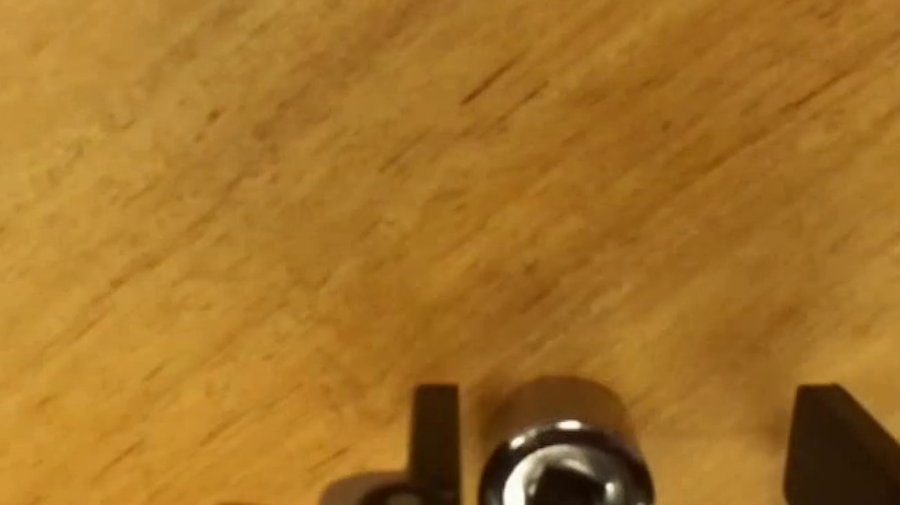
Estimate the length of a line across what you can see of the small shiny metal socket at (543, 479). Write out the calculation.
Real size ≈ 2.6 cm
Edges: (480, 479), (650, 479)
Size in the image = 650 - 480 = 170 px
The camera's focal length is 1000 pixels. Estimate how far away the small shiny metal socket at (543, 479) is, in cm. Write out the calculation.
Depth = focal length × real size / size in the image = 1000 × 2.6 / 170 = 15.3 cm
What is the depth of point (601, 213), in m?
0.170
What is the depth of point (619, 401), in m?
0.174
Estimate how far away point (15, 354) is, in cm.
18.2
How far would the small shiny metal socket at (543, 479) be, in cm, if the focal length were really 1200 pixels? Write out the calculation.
Depth = focal length × real size / size in the image = 1200 × 2.6 / 170 = 18.4 cm
